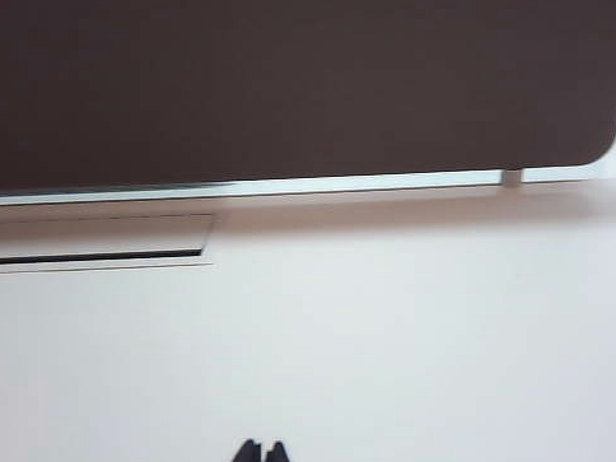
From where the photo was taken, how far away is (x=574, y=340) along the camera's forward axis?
0.38 meters

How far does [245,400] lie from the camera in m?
0.34

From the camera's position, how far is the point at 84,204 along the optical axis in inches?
25.28

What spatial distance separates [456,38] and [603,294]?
265 mm

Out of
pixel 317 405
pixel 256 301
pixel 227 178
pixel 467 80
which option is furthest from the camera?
pixel 227 178

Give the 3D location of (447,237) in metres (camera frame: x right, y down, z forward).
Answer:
(0.127, 0.006, 0.526)

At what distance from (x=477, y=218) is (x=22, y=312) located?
0.41m

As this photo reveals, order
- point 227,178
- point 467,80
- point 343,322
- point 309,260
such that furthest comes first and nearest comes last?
point 227,178 > point 467,80 > point 309,260 > point 343,322

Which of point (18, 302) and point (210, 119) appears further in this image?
point (210, 119)

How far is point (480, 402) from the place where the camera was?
332 mm

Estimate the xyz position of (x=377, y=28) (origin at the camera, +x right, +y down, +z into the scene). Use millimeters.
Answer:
(64, -186, 535)

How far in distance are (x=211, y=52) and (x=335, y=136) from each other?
144 mm

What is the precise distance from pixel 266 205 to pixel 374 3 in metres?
0.23

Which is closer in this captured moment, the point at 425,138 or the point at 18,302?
the point at 18,302

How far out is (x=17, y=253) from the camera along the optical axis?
21.17 inches

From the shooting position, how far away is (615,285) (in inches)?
17.22

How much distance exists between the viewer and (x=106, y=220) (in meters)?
0.60

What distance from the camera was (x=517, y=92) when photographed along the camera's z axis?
1.865 ft

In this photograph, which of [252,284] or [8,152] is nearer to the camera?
[252,284]

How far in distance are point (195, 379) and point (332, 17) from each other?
1.129ft

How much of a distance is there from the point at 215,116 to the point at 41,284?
226 millimetres

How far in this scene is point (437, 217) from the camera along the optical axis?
0.57m

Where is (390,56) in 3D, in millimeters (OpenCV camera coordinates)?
(77, -164, 548)
